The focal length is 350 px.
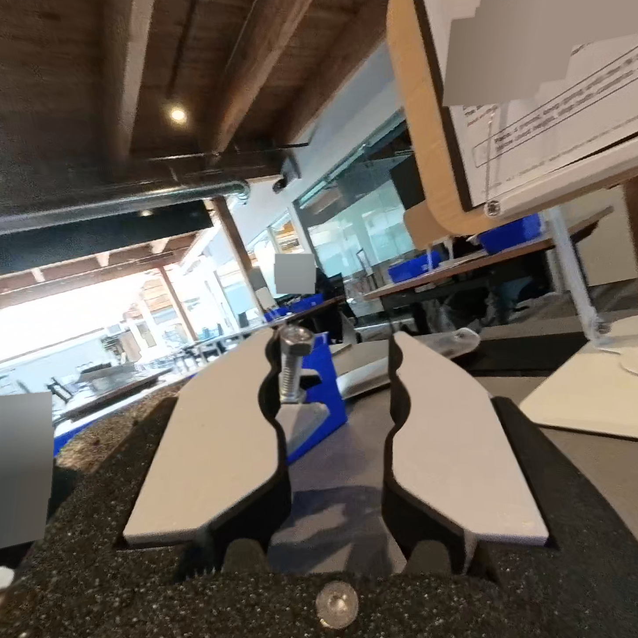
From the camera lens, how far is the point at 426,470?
0.07m

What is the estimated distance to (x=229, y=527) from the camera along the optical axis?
0.197ft

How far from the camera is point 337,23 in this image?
14.152ft

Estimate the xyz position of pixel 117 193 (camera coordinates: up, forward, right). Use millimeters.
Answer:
(1438, 4688, -2424)

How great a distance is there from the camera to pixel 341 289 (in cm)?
417.3

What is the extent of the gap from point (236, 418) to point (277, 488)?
0.074 feet

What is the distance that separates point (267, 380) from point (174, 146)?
19.745 ft

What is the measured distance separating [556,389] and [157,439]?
11.98 inches

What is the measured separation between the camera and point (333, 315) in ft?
12.38

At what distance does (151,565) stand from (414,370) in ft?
0.25

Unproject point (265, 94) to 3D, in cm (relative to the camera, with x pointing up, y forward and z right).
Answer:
(279.4, 502.1, -66.3)

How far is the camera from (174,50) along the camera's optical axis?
12.495ft

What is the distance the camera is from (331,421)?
0.37 metres

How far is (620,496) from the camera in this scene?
6.26 inches

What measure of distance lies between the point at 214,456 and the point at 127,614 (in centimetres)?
3.1

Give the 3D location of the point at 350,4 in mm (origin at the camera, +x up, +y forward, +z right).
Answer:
(3170, 4107, 353)

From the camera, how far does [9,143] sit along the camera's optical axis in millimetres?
4084
